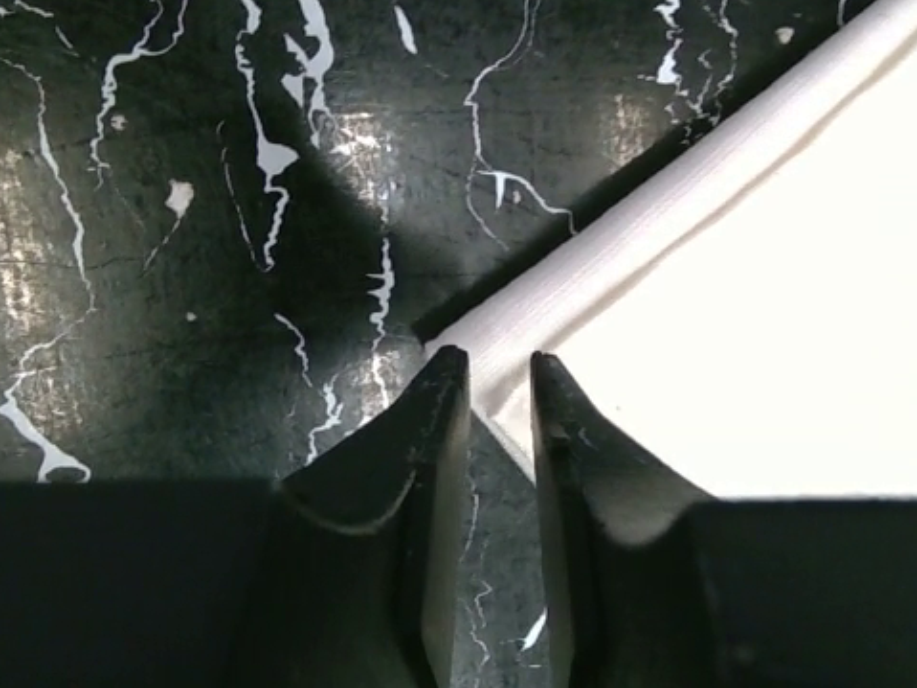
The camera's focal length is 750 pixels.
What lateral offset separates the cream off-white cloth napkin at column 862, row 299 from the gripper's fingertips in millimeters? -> right: 107 millimeters
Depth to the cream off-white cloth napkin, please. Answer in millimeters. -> 224 millimeters
